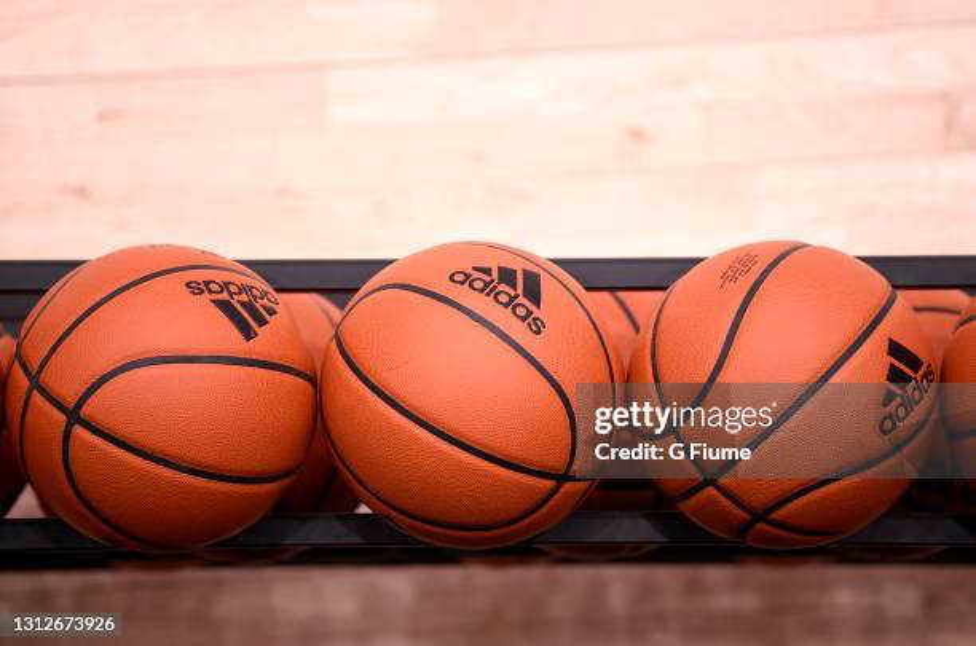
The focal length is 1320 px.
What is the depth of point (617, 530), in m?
1.12
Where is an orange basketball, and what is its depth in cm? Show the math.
Position in the image: (806, 351)
Endpoints: (751, 246), (838, 536)
Span in the image = √((838 − 751)² + (536 − 246)²) = 303 px
Actual span ≈ 23.7 cm
Distance from the camera = focal length × actual span ÷ span in the image = 1320 × 23.7 ÷ 303 = 103.2 cm
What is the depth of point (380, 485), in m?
1.04
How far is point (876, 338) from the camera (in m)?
1.03
